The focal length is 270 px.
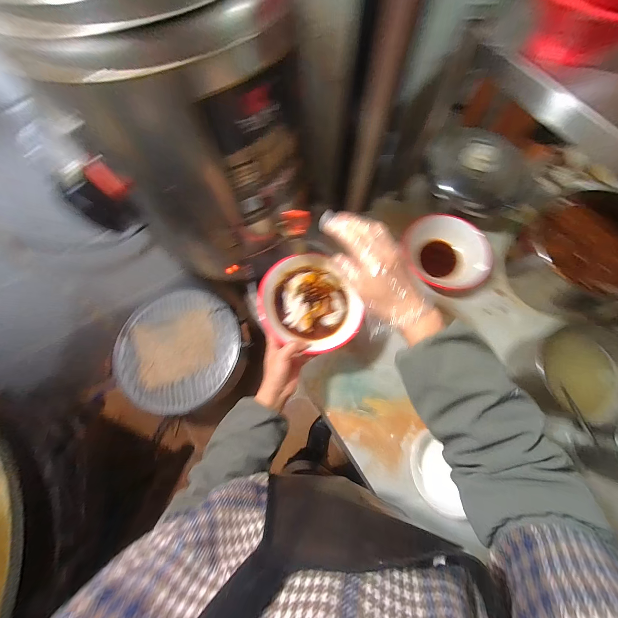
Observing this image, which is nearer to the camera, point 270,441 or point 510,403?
point 510,403

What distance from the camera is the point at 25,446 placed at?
696 mm

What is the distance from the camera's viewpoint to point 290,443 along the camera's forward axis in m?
1.362

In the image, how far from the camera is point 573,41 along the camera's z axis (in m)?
0.385

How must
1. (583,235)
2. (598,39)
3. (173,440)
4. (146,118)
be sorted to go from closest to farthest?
1. (146,118)
2. (598,39)
3. (583,235)
4. (173,440)

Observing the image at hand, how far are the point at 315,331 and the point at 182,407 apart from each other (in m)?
0.686

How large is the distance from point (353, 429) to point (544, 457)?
391 millimetres

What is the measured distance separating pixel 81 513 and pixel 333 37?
1.179 metres

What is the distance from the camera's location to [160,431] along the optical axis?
4.396 ft

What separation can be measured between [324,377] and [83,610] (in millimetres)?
497

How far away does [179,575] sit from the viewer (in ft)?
0.664

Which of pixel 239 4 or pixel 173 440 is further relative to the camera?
pixel 173 440

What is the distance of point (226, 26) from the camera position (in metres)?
0.265

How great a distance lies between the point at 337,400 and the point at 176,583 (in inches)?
17.58

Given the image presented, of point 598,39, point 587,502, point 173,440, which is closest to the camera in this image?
point 587,502

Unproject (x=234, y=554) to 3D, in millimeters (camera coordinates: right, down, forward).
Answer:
(-63, 209, 228)

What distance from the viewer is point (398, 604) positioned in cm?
20.4

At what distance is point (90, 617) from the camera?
176 millimetres

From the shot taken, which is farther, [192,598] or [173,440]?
[173,440]

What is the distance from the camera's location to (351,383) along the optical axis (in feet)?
2.037

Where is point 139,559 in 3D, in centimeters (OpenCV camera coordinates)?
(-13.7, 20.1, 21.4)

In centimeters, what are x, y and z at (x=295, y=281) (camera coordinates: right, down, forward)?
(-2.8, -5.6, 54.1)

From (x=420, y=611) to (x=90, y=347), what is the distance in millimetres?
1293
